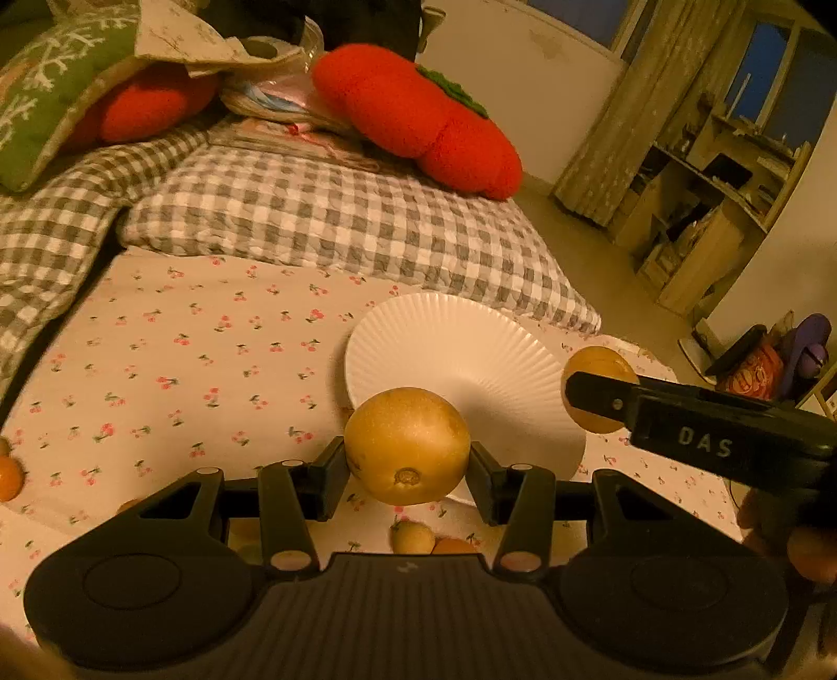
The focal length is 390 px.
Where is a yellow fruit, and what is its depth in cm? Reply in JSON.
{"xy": [408, 442], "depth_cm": 13.1}
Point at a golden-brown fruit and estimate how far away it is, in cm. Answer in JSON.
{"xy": [408, 536], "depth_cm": 23.3}
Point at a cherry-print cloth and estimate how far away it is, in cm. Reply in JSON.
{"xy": [184, 364], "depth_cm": 28.3}
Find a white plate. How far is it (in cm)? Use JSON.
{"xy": [449, 346], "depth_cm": 36.4}
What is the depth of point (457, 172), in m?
0.476
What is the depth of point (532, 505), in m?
0.080
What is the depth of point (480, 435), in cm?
32.2
